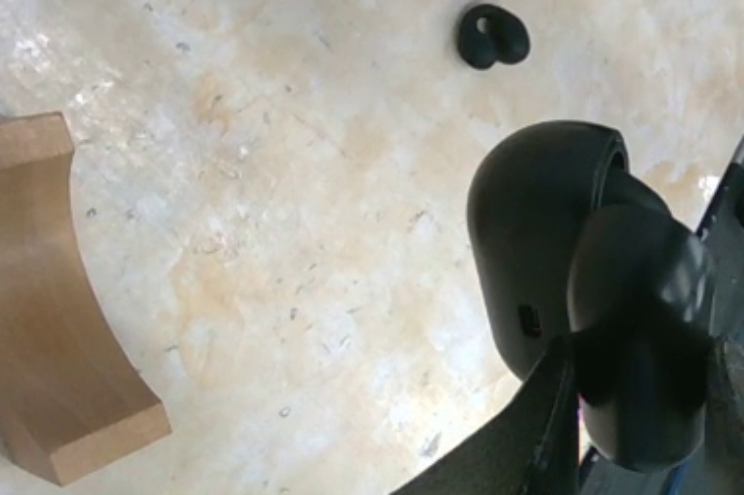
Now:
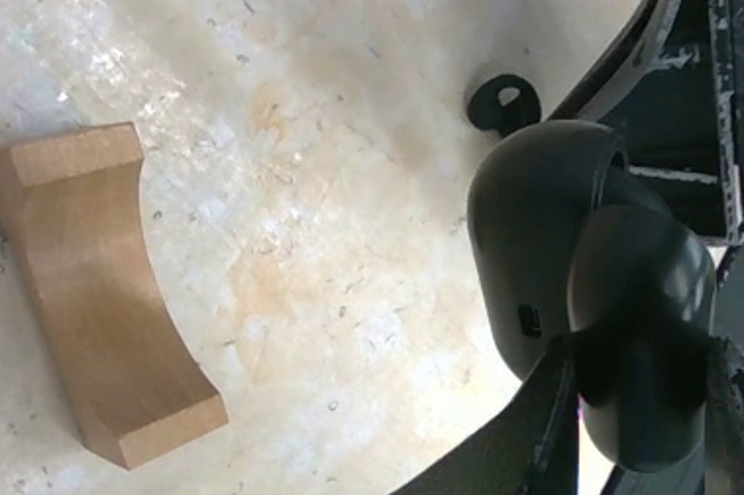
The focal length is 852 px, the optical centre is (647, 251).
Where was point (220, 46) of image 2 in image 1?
[158, 33]
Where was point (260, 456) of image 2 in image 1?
[206, 467]
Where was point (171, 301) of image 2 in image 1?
[108, 304]
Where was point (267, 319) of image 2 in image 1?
[213, 322]
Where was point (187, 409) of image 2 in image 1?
[126, 419]
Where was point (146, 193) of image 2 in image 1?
[78, 189]
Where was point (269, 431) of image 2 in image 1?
[217, 440]
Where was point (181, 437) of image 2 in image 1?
[120, 449]
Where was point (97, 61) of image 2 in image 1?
[21, 48]
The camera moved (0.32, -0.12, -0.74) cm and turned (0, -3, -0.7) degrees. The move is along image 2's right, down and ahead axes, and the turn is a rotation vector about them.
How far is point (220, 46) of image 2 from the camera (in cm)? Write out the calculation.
Match in image 1: (158, 33)
Lens distortion: small
With the camera's turn undone = (158, 33) rotated by (0, 3, 0.7) degrees = (218, 34)
Disparity in y = 34 − 46 = -12 px
Pixels from centre = 34 − 251 = -217 px
Depth = (focal length × move down − pixels from centre × move ahead) / disparity = (852 × (-0.12) − (-217) × (-0.74)) / (-12) = (-102.24 − 160.58) / (-12) = -262.82 / (-12) = 21.9 cm
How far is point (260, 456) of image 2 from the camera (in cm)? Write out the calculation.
Match in image 1: (206, 467)
Lens distortion: small
With the camera's turn undone = (206, 467) rotated by (0, 3, 0.7) degrees = (259, 457)
Disparity in x = 259 − 260 = -1 px, too small to triangulate
Estimated depth ≈ 24.1 cm
